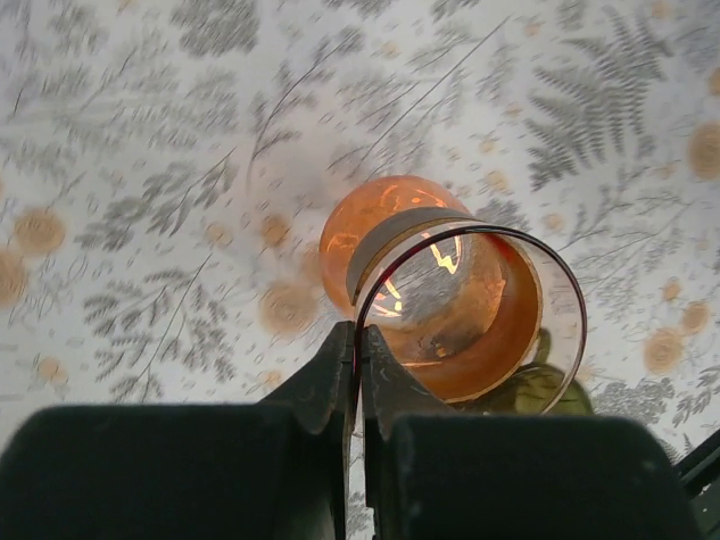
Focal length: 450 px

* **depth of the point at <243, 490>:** 1.2 in
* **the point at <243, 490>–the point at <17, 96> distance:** 12.7 in
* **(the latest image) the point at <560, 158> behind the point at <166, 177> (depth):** 2.1 in
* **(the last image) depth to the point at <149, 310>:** 11.5 in
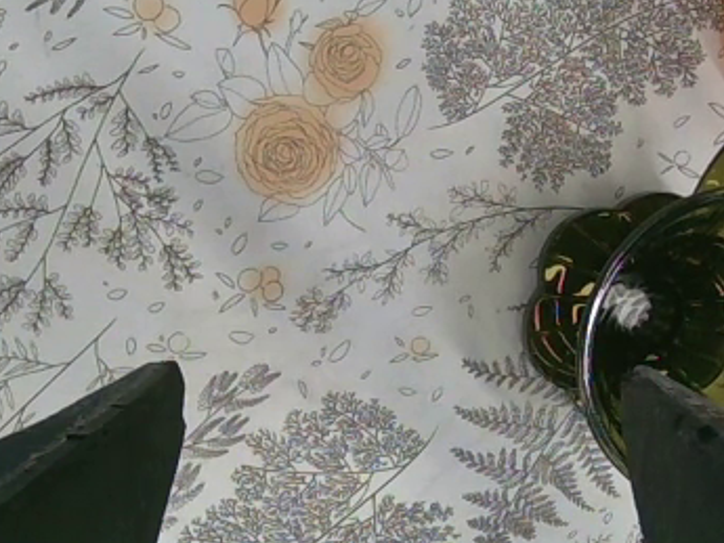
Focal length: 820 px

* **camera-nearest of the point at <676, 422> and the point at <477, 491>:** The point at <676, 422>
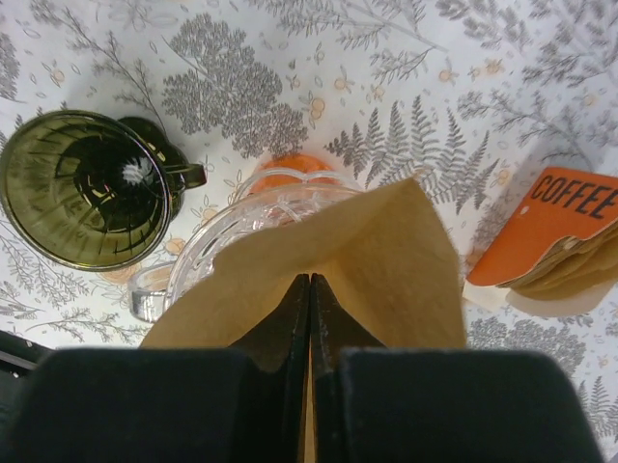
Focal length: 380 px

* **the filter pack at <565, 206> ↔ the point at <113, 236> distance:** 13.5 in
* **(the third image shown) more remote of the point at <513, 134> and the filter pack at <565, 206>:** The point at <513, 134>
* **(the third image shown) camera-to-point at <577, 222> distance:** 10.3 in
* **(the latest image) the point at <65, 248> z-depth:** 10.2 in
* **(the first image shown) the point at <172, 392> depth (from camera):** 11.9 in
